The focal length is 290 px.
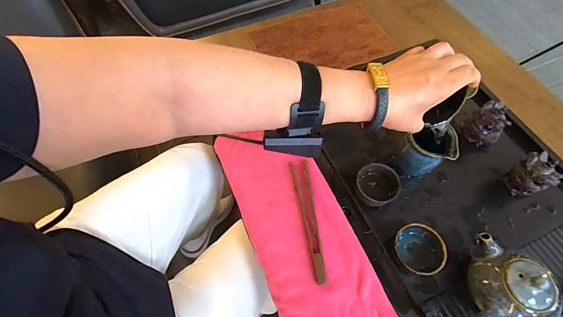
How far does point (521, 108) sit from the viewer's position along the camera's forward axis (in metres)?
0.52

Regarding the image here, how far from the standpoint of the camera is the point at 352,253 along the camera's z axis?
15.19 inches

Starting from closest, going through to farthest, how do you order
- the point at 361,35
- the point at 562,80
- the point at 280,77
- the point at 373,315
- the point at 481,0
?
the point at 280,77 → the point at 373,315 → the point at 361,35 → the point at 562,80 → the point at 481,0

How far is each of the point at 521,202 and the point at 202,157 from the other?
533 mm

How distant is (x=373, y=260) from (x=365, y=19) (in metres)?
0.50

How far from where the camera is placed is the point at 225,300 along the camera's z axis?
0.43 meters

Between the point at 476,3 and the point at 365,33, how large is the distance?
1.43 m

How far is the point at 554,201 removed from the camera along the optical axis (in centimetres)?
44.6

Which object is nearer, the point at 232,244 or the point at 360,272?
the point at 360,272

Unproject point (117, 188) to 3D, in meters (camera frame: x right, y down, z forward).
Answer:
(-0.274, 0.051, 0.479)

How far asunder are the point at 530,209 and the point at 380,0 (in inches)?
20.29

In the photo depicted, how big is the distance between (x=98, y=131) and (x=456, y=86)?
342 millimetres

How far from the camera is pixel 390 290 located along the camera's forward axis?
402mm

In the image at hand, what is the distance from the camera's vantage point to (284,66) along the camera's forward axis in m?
0.27

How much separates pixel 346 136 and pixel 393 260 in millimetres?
208

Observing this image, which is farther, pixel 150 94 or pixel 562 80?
pixel 562 80

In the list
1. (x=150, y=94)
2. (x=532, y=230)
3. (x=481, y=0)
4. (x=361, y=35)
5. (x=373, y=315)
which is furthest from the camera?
(x=481, y=0)

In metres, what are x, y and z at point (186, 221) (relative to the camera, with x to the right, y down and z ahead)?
(-0.171, 0.113, 0.517)

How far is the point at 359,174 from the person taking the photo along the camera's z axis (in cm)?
42.1

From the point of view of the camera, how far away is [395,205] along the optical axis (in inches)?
17.07

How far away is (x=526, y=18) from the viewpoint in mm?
1546

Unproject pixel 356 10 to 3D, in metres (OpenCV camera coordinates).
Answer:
(0.167, -0.330, 0.639)

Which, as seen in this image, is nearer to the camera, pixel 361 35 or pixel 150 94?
pixel 150 94
